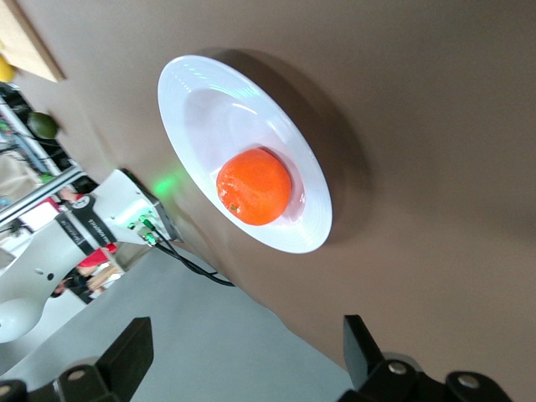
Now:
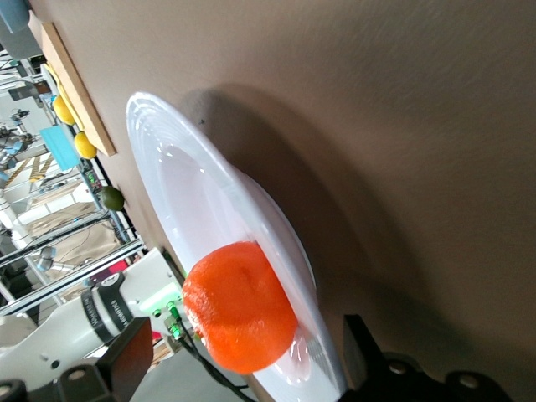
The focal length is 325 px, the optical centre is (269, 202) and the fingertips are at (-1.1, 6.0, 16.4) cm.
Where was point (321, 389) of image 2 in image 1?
[312, 219]
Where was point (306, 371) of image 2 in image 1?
[300, 213]
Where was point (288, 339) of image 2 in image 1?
[287, 201]
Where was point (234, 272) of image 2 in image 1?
[259, 166]
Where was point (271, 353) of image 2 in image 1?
[278, 210]
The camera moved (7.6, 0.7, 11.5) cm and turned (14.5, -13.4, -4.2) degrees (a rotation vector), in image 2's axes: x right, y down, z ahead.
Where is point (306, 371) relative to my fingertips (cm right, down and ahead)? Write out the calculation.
Match in image 1: (300, 213)
Lens distortion: small
Corrected for the turn = (300, 213) rotated by (-14.5, 13.4, 4.2) degrees = (379, 307)
Disparity in x = 379 - 306 = 73 px
Pixels from centre = 379 - 269 = 110 px
Depth = (focal length · move right - pixels from centre · move ahead) / disparity = (325 · 7.6 - 110 · 11.5) / 73 = (2470 - 1265) / 73 = 1205 / 73 = 16.5 cm
Right of the camera = (x - centre x) · depth / focal length = (306 - 269) · 16.5 / 325 = 1.9 cm
Down from the camera = (y - centre y) · depth / focal length = (371 - 202) · 16.5 / 325 = 8.6 cm
Offset = (right, down, depth) - fingertips = (1.9, 8.6, 16.5) - (-1.1, 6.0, 16.4) = (3.0, 2.6, 0.1) cm
Between the fingers? no
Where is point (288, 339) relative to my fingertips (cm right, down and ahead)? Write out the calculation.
Match in image 1: (287, 201)
Lens distortion: small
Corrected for the turn = (287, 201) rotated by (-14.5, 13.4, 4.2) degrees = (365, 291)
Disparity in x = 365 - 288 = 77 px
Pixels from centre = 365 - 269 = 96 px
Depth = (focal length · move right - pixels from centre · move ahead) / disparity = (325 · 7.6 - 96 · 11.5) / 77 = (2470 - 1104) / 77 = 1366 / 77 = 17.7 cm
Right of the camera = (x - centre x) · depth / focal length = (288 - 269) · 17.7 / 325 = 1.0 cm
Down from the camera = (y - centre y) · depth / focal length = (339 - 202) · 17.7 / 325 = 7.5 cm
Offset = (right, down, depth) - fingertips = (1.0, 7.5, 17.7) - (-1.1, 6.0, 16.4) = (2.1, 1.5, 1.3) cm
Between the fingers? maybe
